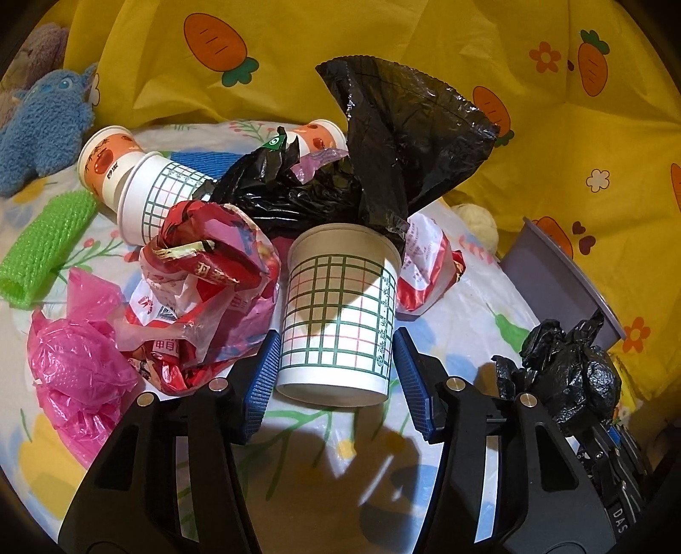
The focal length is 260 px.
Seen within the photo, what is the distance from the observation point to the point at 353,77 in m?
0.072

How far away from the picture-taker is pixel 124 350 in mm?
85

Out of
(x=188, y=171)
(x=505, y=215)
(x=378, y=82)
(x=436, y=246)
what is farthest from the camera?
(x=505, y=215)

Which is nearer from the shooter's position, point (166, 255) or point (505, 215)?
point (166, 255)

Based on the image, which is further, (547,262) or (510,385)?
(547,262)

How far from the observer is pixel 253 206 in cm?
12.3

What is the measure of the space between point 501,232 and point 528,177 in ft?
0.554

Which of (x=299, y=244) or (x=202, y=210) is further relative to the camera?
(x=299, y=244)

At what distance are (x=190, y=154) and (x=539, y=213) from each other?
2.310 ft

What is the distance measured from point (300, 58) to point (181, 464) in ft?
1.526

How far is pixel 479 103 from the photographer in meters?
0.407

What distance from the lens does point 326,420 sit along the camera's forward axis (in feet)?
0.394

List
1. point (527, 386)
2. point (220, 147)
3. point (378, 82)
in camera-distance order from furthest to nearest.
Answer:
point (220, 147), point (527, 386), point (378, 82)

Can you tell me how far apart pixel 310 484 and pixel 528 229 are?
0.363 m

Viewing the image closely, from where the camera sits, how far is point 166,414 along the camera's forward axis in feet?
0.201

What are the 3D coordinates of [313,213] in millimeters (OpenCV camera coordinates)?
(-12, -30, 130)

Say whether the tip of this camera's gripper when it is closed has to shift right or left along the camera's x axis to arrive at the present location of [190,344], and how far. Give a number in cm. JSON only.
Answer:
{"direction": "left", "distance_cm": 6.2}

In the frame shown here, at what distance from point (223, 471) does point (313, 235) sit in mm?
106

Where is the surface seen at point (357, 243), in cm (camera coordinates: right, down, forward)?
(0.9, -1.3, 12.1)

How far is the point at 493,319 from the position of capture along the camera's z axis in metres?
0.225

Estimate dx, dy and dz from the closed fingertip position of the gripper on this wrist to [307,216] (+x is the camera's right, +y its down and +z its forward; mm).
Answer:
(-15, -63, 0)

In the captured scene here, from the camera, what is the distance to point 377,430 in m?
0.124

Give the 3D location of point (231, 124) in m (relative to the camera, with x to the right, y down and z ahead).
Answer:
(-0.168, -0.233, 0.339)

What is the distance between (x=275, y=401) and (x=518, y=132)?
700mm

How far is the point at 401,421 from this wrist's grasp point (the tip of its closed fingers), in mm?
65

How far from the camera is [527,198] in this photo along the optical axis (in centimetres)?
50.8

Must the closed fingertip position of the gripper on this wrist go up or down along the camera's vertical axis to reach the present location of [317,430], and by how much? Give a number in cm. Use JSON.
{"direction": "down", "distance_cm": 4.6}
